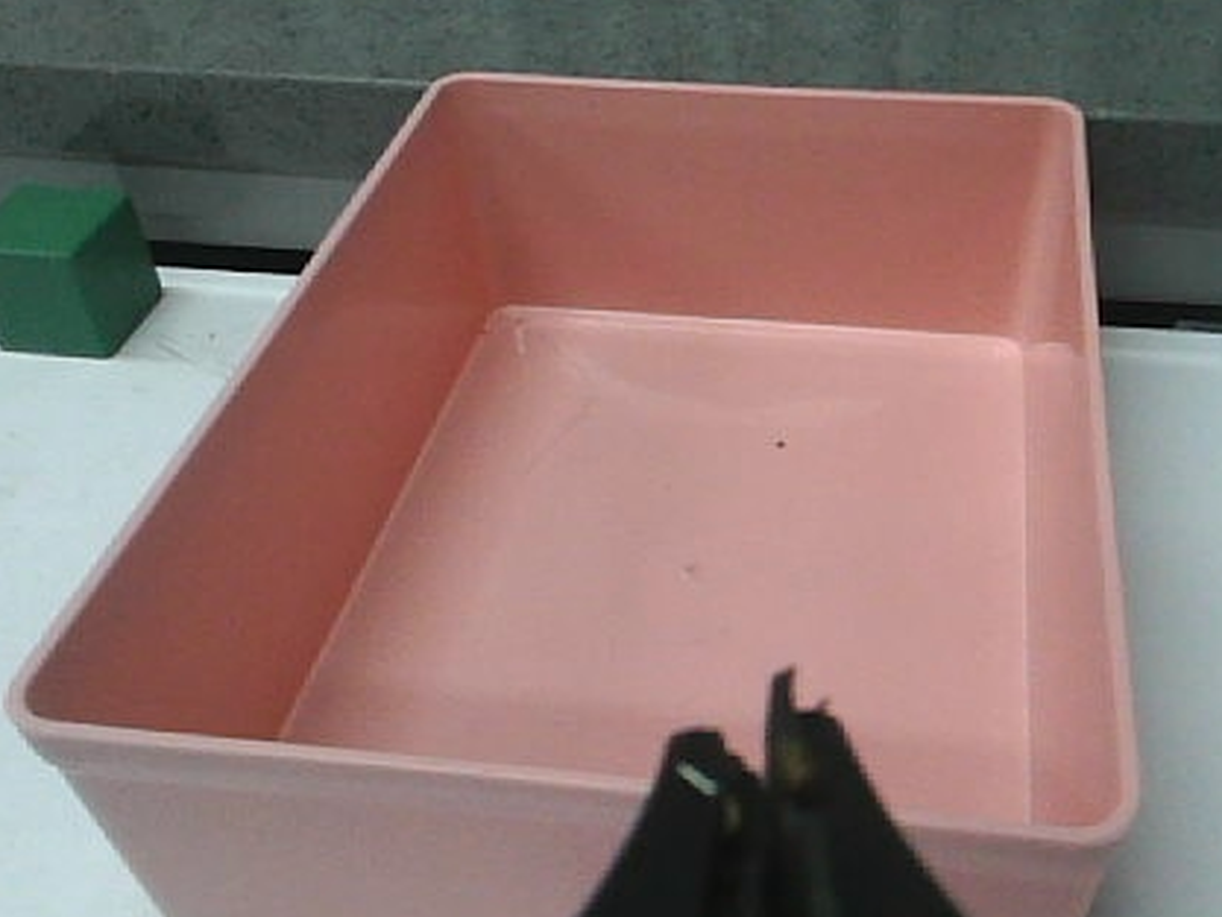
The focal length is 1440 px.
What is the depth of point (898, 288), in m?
0.570
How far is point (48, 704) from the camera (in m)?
0.324
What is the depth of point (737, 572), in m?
0.481
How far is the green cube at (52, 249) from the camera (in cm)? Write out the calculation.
Actual span ≈ 7.4 cm
Endpoints: (31, 186), (88, 356)
Span in the image = √((88 - 31)² + (356 - 186)²) = 179 px
Distance from the camera = focal length × actual span / span in the image = 1440 × 7.4 / 179 = 59.5 cm
